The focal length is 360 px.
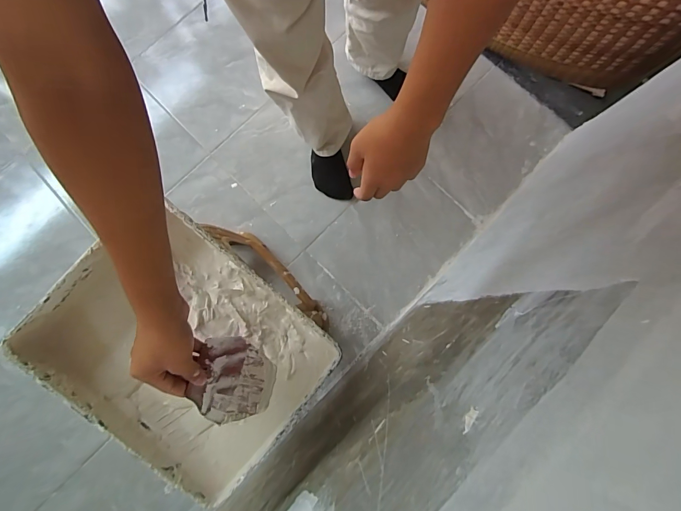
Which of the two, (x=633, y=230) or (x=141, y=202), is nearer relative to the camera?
(x=141, y=202)

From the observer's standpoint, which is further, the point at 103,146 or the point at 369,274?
the point at 369,274

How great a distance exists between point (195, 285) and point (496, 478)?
0.42 metres

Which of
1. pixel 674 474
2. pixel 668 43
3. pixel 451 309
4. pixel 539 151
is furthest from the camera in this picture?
pixel 539 151

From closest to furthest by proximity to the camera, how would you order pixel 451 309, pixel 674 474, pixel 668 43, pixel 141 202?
pixel 674 474
pixel 141 202
pixel 451 309
pixel 668 43

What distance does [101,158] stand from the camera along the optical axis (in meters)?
0.27

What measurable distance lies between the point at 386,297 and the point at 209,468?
59.8cm

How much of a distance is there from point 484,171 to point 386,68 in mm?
401

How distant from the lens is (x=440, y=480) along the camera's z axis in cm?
28.7

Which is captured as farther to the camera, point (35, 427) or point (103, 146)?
point (35, 427)

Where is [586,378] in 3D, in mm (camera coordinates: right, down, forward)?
(164, 81, 253)

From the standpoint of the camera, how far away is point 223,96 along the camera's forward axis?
3.408ft

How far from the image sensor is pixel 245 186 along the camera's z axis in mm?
998

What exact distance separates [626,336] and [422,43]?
273 millimetres

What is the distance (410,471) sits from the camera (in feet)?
1.09

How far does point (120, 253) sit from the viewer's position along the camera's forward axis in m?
0.32

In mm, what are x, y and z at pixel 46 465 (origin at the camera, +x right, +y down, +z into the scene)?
(-716, 510, 861)

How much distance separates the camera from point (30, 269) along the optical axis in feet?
3.16

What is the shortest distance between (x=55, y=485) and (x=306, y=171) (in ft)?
3.31

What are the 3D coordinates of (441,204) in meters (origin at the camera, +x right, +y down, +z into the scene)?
(0.284, -0.147, 1.031)

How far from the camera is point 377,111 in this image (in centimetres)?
105.8

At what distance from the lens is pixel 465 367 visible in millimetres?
411

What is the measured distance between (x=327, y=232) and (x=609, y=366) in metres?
0.80
